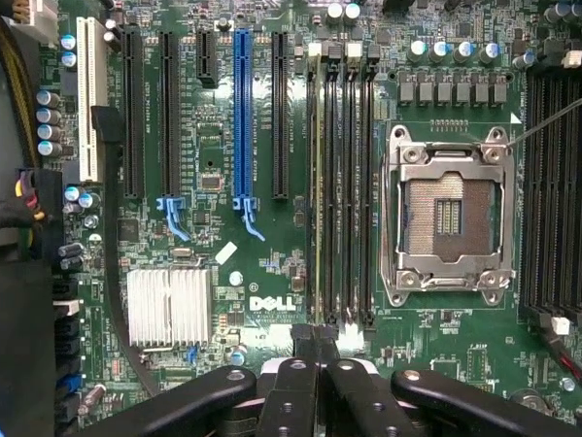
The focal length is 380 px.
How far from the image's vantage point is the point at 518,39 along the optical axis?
8.40 inches

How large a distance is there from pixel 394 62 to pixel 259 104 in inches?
3.13

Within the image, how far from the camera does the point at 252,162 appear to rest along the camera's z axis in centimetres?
21.5

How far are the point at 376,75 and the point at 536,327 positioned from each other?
170 mm

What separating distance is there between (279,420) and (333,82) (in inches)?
7.01

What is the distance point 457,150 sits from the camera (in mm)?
214

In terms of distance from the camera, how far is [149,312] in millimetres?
212

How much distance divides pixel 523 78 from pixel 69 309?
28.8 centimetres

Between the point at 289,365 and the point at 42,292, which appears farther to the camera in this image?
the point at 42,292

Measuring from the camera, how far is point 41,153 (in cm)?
21.3

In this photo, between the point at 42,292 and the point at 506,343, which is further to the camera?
the point at 506,343

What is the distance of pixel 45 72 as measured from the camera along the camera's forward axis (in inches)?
8.42

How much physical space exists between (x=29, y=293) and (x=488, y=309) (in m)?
0.244

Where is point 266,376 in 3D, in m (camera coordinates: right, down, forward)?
(-0.007, 0.045, 0.107)

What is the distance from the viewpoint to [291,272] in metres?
0.220

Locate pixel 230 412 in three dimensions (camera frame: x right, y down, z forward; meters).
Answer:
(-0.015, 0.048, 0.094)

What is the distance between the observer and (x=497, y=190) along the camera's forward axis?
21.7 cm

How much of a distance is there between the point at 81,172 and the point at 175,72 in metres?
0.074

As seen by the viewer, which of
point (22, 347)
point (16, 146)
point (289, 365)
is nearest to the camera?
point (289, 365)

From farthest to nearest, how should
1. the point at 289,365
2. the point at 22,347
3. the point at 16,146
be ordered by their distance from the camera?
the point at 16,146, the point at 22,347, the point at 289,365

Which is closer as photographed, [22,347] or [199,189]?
[22,347]

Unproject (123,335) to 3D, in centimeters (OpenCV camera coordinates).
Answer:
(-9.6, 6.7, 21.9)

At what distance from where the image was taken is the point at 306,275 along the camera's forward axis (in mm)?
219
